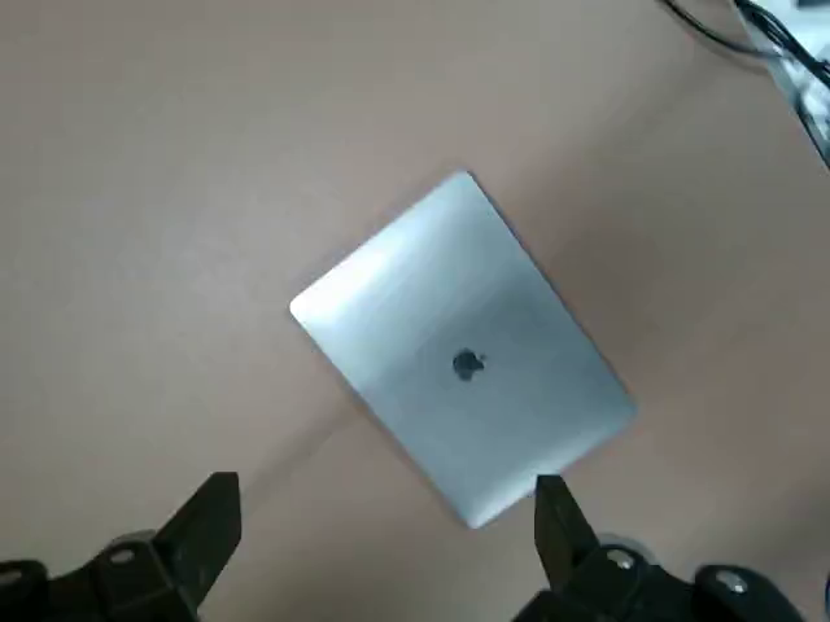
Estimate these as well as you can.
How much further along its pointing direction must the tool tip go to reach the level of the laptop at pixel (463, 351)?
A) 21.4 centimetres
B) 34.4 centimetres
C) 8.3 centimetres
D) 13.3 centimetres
B
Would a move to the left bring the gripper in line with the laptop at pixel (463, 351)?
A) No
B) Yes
A
